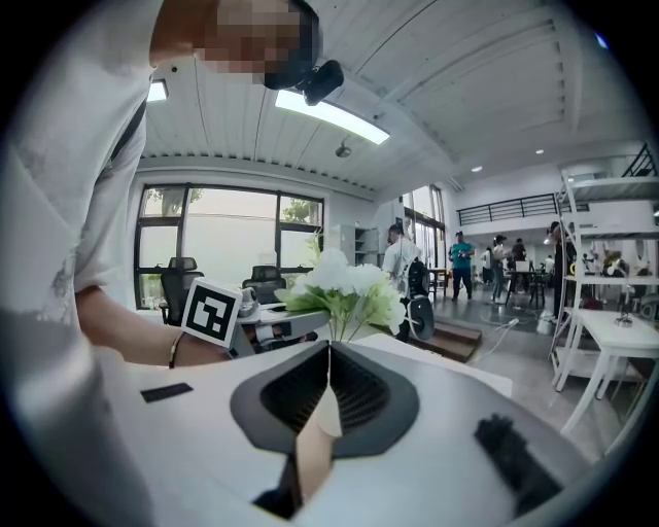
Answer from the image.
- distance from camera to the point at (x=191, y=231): 208.1 cm
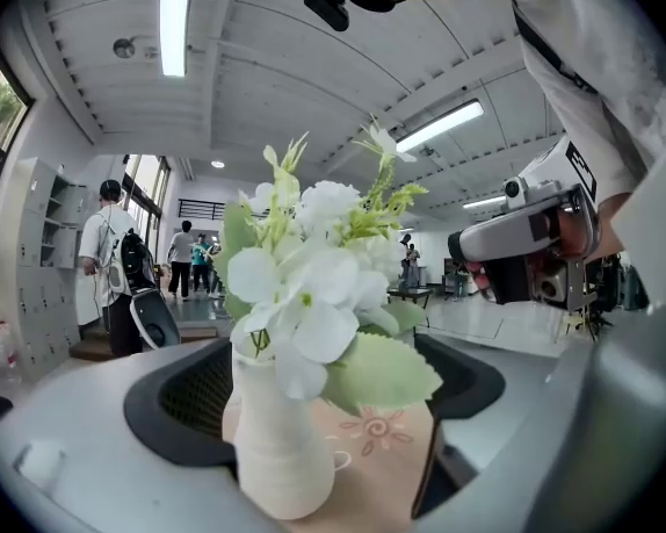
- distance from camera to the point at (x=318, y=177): 301.0 cm
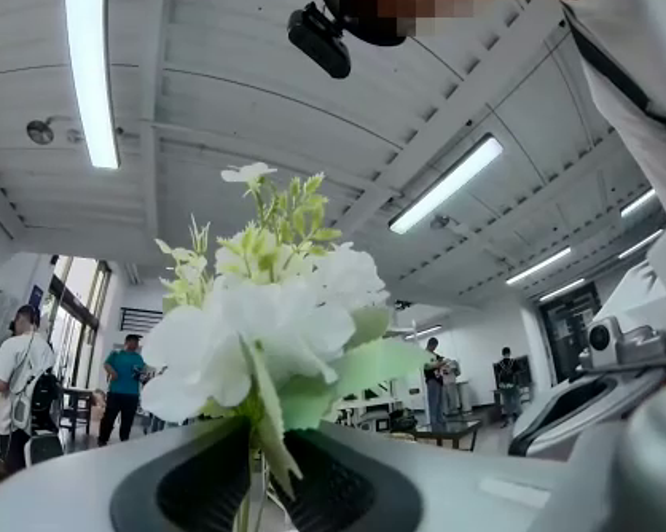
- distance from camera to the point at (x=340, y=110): 168.0 cm
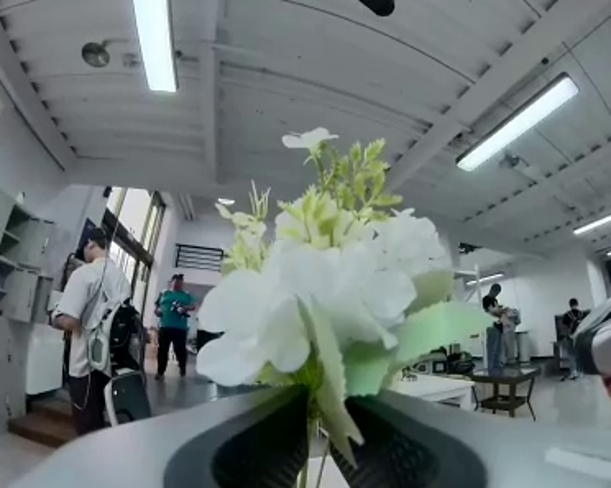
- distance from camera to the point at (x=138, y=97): 182.8 cm
